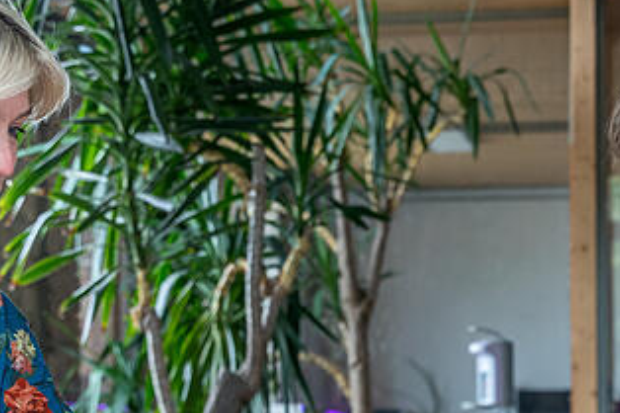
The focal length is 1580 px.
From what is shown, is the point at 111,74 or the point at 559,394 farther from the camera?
the point at 559,394

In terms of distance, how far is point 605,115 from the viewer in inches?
282

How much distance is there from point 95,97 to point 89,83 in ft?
0.14

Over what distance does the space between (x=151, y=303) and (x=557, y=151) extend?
7.87 meters

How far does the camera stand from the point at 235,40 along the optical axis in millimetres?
4298

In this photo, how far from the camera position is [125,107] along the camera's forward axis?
4.18 meters

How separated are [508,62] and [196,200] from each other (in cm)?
476

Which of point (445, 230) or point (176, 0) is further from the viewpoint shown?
point (445, 230)

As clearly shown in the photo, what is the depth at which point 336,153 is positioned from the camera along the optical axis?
5.01m

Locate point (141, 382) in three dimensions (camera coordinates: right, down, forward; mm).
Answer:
(-555, 578, 5184)

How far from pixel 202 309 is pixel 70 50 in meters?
1.03

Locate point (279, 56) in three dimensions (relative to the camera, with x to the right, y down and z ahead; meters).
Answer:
(-0.10, -0.49, 5.18)

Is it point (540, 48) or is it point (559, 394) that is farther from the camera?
point (559, 394)

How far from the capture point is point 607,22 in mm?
7194

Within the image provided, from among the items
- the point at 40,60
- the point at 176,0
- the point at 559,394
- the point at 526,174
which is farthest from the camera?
the point at 526,174

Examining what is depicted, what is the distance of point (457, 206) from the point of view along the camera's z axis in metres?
14.3

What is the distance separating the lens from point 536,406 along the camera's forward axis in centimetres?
1076

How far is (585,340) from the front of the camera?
6931 mm

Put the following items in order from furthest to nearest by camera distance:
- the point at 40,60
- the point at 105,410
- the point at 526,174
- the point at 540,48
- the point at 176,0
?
1. the point at 526,174
2. the point at 540,48
3. the point at 105,410
4. the point at 176,0
5. the point at 40,60

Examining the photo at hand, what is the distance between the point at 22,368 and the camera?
2.12 m

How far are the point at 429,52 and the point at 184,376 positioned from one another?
401 cm

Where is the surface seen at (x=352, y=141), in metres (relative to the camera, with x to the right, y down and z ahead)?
(0.17, -0.26, 6.28)

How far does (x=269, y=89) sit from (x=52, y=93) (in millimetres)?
2148
